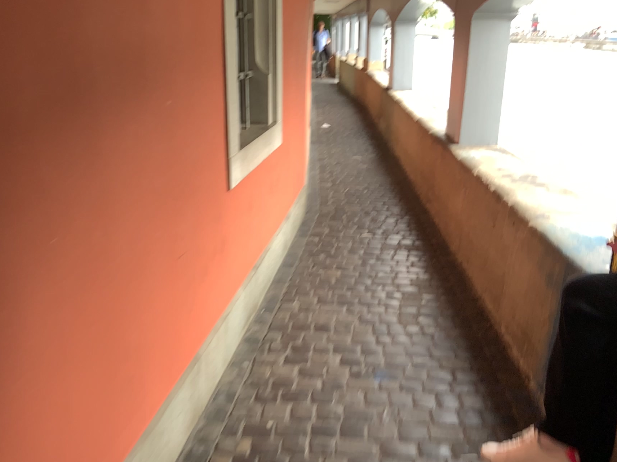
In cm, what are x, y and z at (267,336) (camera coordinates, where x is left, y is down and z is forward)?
(19, 50, 273)

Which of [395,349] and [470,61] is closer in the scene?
[395,349]

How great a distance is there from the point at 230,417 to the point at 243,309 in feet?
2.31

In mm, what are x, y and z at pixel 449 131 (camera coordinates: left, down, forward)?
(-980, -694, 4031)

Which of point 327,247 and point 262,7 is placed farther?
point 327,247

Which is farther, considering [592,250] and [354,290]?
[354,290]

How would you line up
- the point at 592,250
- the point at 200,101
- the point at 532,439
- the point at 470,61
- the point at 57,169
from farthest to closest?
the point at 470,61
the point at 592,250
the point at 200,101
the point at 532,439
the point at 57,169

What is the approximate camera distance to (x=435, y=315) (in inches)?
117

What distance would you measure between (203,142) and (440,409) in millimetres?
1346

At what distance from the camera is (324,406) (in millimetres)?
2217

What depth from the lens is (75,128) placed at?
47.5 inches

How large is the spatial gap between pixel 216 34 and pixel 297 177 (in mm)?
2268

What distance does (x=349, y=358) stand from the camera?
2.56 metres

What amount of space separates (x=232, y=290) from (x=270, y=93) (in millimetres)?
1200

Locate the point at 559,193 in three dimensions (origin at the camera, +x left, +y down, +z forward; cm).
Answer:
(-125, -19, 286)

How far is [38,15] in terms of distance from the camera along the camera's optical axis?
105 centimetres

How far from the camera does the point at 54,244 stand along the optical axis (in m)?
1.16

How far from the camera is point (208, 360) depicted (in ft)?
7.41

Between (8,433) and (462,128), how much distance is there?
11.5 ft

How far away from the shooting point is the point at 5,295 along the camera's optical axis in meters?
1.01

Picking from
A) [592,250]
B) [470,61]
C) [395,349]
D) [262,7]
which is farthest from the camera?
[470,61]

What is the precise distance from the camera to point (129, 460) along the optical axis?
1.62 meters

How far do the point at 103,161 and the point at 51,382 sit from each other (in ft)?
1.63
